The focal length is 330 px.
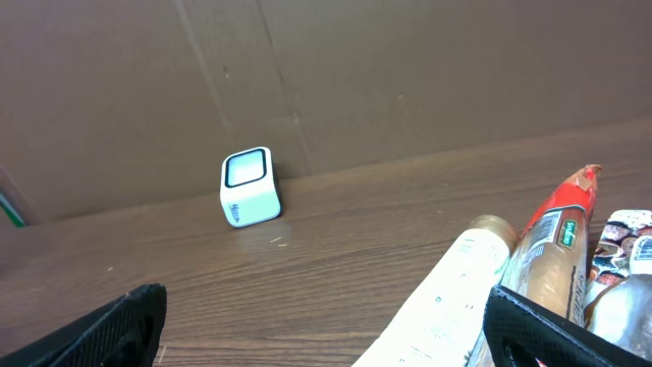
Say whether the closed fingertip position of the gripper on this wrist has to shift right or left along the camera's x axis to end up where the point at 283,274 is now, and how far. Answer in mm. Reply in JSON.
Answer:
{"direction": "left", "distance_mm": 48}

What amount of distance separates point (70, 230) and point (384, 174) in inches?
27.75

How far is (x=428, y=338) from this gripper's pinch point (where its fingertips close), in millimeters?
192

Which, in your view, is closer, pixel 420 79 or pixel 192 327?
pixel 192 327

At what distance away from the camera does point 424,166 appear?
0.570 m

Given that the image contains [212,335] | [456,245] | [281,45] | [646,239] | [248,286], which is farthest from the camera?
[281,45]

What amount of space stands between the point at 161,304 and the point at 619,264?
0.306m

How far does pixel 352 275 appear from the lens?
37.4 centimetres

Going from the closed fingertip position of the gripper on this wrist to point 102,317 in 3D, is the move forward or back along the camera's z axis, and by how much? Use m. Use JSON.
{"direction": "back", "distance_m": 0.024}

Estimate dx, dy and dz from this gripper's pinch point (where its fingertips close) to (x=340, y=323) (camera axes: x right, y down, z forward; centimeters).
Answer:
(1.7, 10.2, 22.3)

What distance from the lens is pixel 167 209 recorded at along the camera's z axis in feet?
2.298

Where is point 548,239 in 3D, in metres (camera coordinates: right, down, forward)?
(0.174, 0.044, 0.253)

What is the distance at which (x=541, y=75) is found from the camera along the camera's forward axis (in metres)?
0.531

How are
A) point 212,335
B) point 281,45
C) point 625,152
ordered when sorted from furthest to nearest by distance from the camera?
point 281,45 > point 625,152 > point 212,335

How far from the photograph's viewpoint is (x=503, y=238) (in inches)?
12.29

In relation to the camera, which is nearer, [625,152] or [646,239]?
[646,239]

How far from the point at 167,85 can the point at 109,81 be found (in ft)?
0.414

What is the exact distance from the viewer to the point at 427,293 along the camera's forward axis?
0.285 meters

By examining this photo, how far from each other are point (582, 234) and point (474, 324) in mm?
109

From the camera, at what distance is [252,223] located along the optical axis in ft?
1.789

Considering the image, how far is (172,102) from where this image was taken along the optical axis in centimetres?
65.4

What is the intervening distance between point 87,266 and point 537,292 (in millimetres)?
650

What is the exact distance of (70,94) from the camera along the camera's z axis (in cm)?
68.3

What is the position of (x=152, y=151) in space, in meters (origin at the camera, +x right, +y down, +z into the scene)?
(-0.370, -0.066, 0.714)

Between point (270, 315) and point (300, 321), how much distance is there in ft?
0.122

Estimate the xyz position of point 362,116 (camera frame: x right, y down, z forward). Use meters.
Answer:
(0.072, -0.120, 0.608)

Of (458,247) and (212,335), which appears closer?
(458,247)
